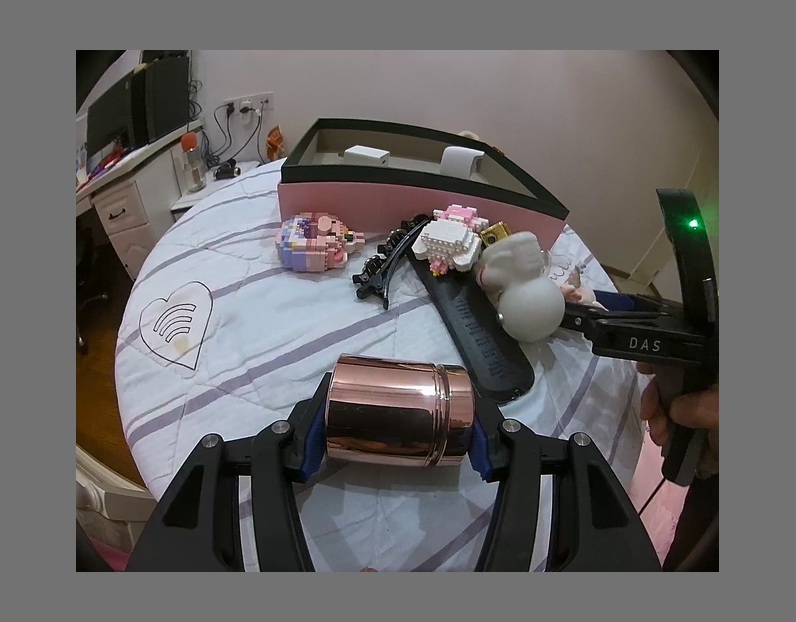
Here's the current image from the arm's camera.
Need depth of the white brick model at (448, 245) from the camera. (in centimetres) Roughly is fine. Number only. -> 16
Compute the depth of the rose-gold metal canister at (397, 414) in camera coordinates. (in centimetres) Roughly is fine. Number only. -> 8
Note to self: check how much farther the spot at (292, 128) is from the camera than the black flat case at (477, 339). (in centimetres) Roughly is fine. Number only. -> 69
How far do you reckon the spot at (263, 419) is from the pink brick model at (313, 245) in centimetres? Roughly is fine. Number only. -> 11
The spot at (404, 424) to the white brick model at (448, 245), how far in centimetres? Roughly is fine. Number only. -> 12
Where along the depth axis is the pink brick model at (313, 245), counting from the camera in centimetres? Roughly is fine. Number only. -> 15
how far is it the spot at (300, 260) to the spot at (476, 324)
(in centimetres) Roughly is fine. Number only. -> 12
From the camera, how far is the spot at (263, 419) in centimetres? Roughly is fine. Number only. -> 10
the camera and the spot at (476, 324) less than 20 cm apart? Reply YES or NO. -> YES
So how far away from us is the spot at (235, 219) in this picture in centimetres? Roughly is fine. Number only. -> 19
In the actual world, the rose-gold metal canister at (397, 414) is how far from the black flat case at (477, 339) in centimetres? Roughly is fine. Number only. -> 9
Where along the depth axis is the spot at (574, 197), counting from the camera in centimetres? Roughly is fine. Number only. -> 127
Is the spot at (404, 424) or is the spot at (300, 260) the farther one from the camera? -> spot at (300, 260)
